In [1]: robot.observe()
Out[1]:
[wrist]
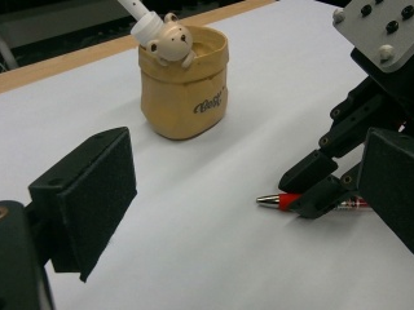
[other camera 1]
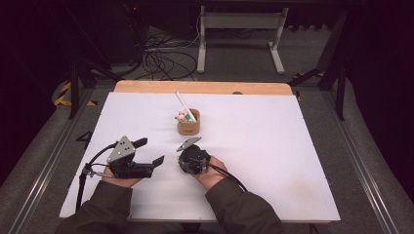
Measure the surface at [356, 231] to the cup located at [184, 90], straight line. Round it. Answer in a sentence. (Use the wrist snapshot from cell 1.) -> Taking depth into account, the surface at [356, 231] and the cup located at [184, 90] are 0.17 m apart.
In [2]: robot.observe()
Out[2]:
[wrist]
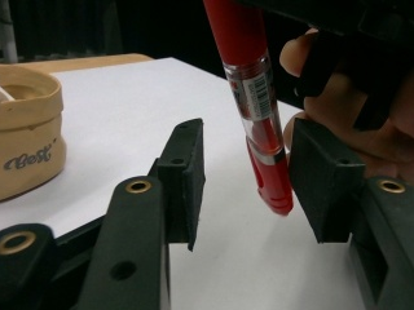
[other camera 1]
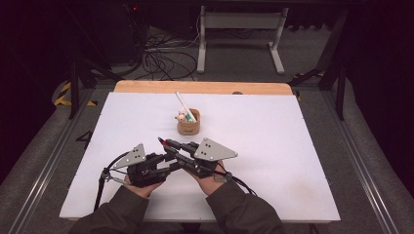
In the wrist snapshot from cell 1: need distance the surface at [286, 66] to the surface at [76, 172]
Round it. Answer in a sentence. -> The distance from the surface at [286, 66] to the surface at [76, 172] is 0.35 m.
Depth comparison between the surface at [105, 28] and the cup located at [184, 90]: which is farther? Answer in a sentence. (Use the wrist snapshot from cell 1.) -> Seen from the camera, of the surface at [105, 28] and the cup located at [184, 90] the further one is the surface at [105, 28].
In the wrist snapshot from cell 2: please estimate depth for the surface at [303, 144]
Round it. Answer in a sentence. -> The photo places the surface at [303, 144] at a depth of 0.10 m.
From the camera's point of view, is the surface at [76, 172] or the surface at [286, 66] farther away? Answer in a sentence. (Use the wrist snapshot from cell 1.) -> For the surface at [286, 66] versus the surface at [76, 172], the deeper object is the surface at [286, 66].
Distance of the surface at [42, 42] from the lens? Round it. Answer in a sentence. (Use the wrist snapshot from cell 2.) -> The depth at the surface at [42, 42] is 2.22 m.
